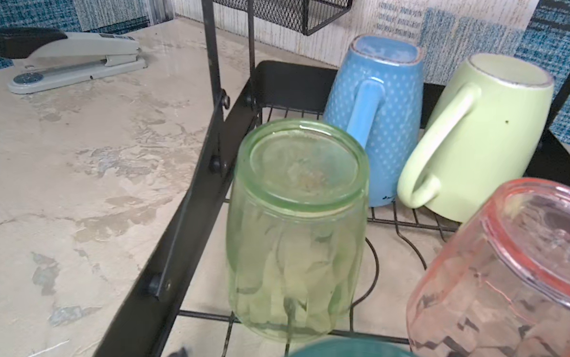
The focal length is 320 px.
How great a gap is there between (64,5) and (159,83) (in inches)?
10.27

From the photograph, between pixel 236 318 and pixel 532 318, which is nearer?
pixel 532 318

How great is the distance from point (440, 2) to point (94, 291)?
0.501 meters

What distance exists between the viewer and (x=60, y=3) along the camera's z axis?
57.0cm

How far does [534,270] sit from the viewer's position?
0.374 feet

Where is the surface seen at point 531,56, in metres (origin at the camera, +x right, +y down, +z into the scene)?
(0.329, -0.151, 0.406)

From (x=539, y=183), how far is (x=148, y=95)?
0.425 metres

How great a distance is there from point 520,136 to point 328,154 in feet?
0.478

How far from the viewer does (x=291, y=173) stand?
15.4cm

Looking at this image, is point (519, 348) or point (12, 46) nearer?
point (519, 348)

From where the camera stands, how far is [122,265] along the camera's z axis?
25.0cm

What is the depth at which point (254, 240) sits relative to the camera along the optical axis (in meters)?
0.154

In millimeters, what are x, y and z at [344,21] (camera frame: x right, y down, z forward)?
(98, -233, 522)

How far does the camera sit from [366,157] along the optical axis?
0.160 m

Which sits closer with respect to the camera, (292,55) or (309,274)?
(309,274)

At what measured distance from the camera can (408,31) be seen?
0.476 metres

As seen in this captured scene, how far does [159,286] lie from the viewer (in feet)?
0.538

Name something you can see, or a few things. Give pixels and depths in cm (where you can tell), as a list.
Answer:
- mugs (482, 134): 21.1 cm
- dish rack (188, 215)
